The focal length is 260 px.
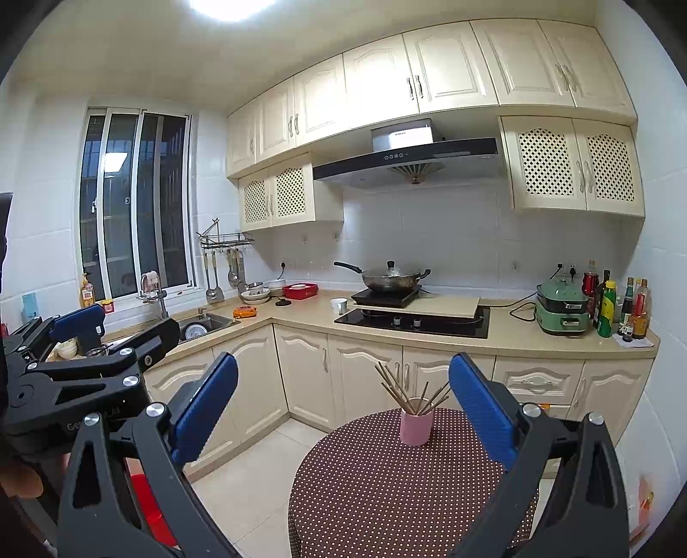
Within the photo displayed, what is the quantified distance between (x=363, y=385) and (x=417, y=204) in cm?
104.5

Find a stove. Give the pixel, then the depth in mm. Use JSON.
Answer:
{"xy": [386, 298], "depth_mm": 1256}

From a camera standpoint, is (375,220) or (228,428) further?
(375,220)

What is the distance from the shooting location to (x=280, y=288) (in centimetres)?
194.7

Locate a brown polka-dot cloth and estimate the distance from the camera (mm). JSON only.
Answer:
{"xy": [387, 485], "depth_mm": 437}

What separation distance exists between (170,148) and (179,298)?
1.063 meters

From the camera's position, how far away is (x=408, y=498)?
1.279 ft

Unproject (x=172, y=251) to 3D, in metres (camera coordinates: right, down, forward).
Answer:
(-1.150, -0.193, 1.521)

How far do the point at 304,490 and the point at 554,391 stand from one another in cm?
95.6

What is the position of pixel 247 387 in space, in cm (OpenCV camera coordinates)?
(-53.3, 60.5, 133.3)

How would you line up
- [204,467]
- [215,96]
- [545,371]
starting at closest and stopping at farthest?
1. [545,371]
2. [204,467]
3. [215,96]

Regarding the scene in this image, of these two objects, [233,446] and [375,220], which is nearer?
[233,446]

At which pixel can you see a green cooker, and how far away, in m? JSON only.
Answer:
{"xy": [563, 305], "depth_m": 0.775}

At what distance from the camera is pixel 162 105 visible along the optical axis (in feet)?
4.048

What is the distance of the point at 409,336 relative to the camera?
1071 millimetres

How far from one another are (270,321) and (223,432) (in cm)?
70.8

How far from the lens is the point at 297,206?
1563 mm

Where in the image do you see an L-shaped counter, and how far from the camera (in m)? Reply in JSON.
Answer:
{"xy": [301, 311], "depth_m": 1.562}

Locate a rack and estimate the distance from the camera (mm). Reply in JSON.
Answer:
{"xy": [226, 244], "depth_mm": 1780}

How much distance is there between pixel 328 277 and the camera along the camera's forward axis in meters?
1.922

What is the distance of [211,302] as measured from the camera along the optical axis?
168.6 cm

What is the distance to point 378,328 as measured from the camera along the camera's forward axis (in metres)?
1.193

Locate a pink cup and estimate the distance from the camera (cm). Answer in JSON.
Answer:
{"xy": [415, 421], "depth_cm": 53.5}
